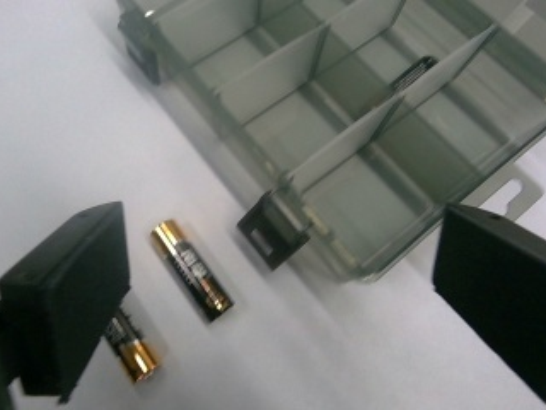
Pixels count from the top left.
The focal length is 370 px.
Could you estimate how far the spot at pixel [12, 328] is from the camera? Roughly 0.060m.
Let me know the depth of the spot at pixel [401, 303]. Roughly 0.176m.
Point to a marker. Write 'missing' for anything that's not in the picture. missing
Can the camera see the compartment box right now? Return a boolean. True
